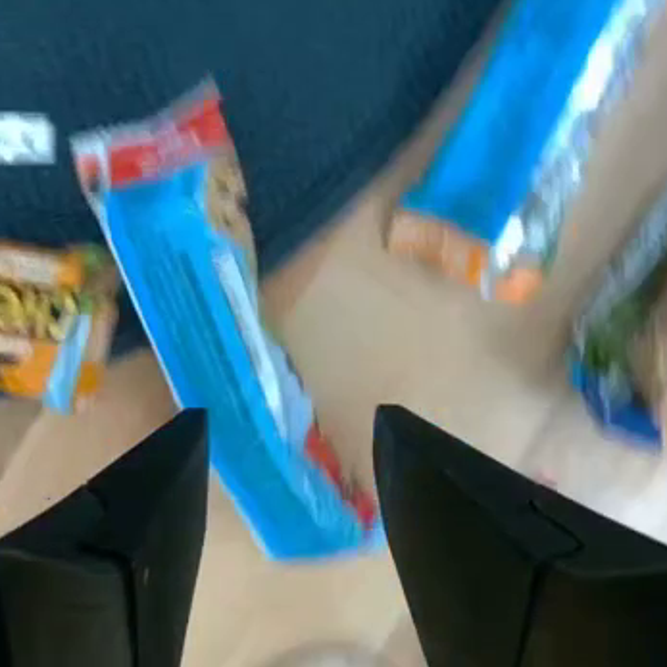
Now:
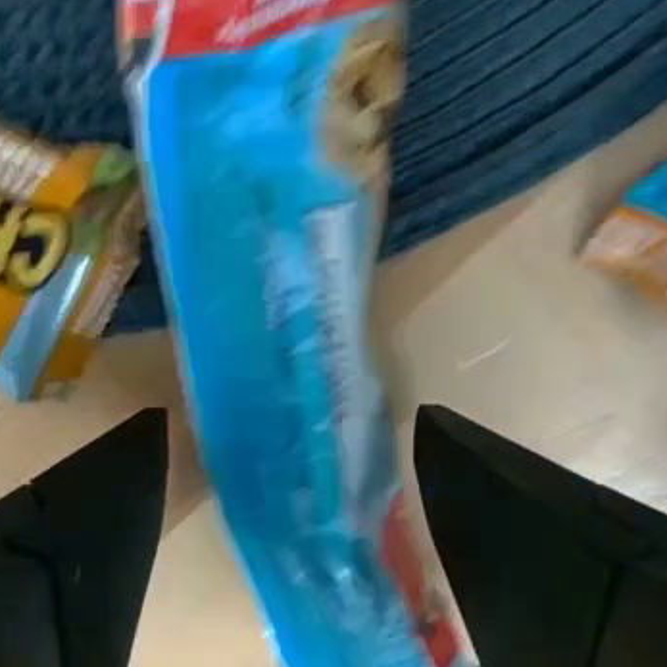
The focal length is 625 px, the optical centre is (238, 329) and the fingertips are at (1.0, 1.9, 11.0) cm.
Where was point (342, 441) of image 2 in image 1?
[262, 385]
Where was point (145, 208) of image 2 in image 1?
[120, 277]
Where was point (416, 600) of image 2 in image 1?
[338, 477]
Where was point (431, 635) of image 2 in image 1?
[355, 501]
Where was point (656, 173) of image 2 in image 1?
[410, 189]
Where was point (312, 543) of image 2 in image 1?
[263, 454]
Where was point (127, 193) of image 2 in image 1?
[106, 270]
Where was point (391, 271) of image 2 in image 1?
[272, 283]
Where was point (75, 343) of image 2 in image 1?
[91, 369]
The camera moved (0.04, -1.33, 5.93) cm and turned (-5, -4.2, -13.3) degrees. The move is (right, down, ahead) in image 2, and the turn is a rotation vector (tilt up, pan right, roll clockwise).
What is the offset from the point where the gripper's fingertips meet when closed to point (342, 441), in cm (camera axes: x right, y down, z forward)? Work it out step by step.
In image 1: (262, 385)
Lens distortion: small
With the camera's turn undone = (262, 385) rotated by (5, 4.2, 13.3) degrees = (300, 340)
Shift in y = 340 − 441 = -101 px
Pixels from centre = 340 − 329 = 11 px
Depth = (focal length × move down − pixels from centre × move ahead) ÷ shift = (625 × (-1.33) − 11 × 5.93) ÷ (-101) = (-831.25 − 65.23) ÷ (-101) = -896.48 ÷ (-101) = 8.9 cm
Right of the camera = (x − centre x) × depth ÷ focal length = (342 − 238) × 8.9 ÷ 625 = 1.5 cm
Down from the camera = (y − centre y) × depth ÷ focal length = (441 − 329) × 8.9 ÷ 625 = 1.6 cm
Offset = (right, down, depth) − fingertips = (1.5, 1.6, 8.9) − (1.0, 1.9, 11.0) = (0.5, -0.3, -2.1) cm
Between the fingers? maybe
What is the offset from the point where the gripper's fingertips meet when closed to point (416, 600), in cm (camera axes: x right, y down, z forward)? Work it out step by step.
In image 1: (338, 477)
Lens distortion: small
With the camera's turn undone = (338, 477) rotated by (5, 4.2, 13.3) degrees = (352, 446)
Shift in y = 446 − 600 = -154 px
Pixels from centre = 446 − 329 = 117 px
Depth = (focal length × move down − pixels from centre × move ahead) ÷ shift = (625 × (-1.33) − 117 × 5.93) ÷ (-154) = (-831.25 − 693.81) ÷ (-154) = -1525.06 ÷ (-154) = 9.9 cm
Right of the camera = (x − centre x) × depth ÷ focal length = (416 − 238) × 9.9 ÷ 625 = 2.8 cm
Down from the camera = (y − centre y) × depth ÷ focal length = (600 − 329) × 9.9 ÷ 625 = 4.3 cm
Offset = (right, down, depth) − fingertips = (2.8, 4.3, 9.9) − (1.0, 1.9, 11.0) = (1.8, 2.4, -1.1) cm
Between the fingers? no
